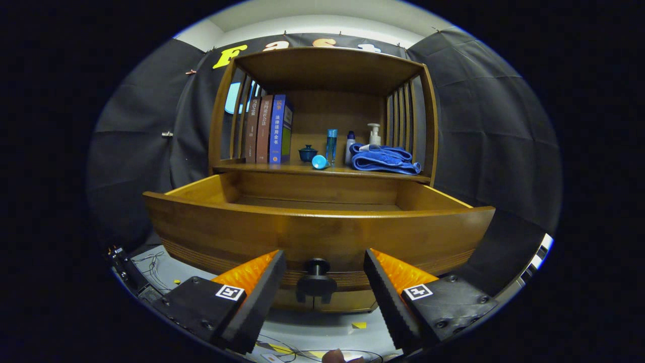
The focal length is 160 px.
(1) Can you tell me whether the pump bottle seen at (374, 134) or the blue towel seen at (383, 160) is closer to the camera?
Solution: The nearer one is the blue towel.
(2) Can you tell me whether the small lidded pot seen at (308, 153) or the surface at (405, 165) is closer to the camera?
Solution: The nearer one is the surface at (405, 165).
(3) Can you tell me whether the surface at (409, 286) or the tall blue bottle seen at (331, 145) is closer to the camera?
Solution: The nearer one is the surface at (409, 286).
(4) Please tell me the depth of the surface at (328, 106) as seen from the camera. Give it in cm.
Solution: The camera is 61.5 cm from the surface at (328, 106).
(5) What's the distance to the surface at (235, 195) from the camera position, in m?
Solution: About 0.396 m from the camera.
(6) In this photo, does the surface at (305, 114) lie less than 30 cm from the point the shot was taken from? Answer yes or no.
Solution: No
